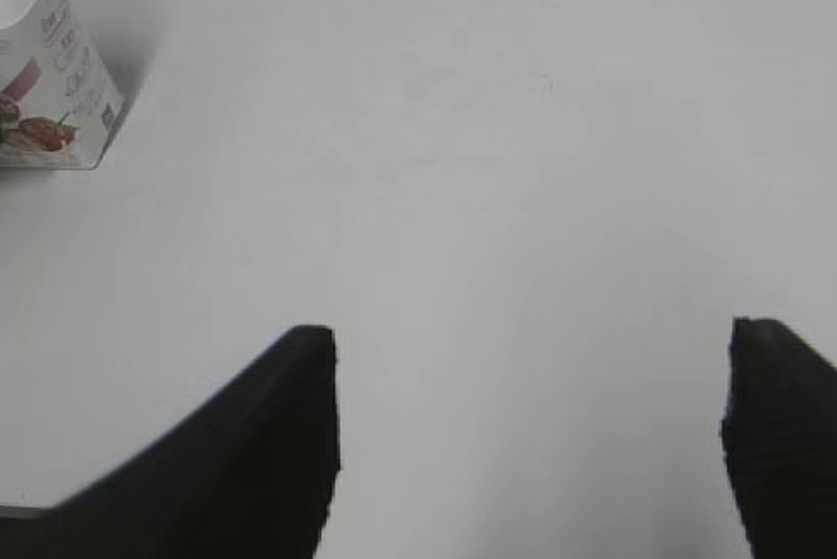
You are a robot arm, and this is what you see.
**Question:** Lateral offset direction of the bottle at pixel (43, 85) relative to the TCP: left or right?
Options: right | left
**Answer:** left

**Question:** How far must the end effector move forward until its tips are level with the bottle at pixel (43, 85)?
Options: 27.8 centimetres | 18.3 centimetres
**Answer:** 27.8 centimetres

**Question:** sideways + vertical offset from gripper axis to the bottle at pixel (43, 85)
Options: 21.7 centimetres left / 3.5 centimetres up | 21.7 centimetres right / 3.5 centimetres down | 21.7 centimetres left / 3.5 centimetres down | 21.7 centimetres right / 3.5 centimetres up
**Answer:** 21.7 centimetres left / 3.5 centimetres down

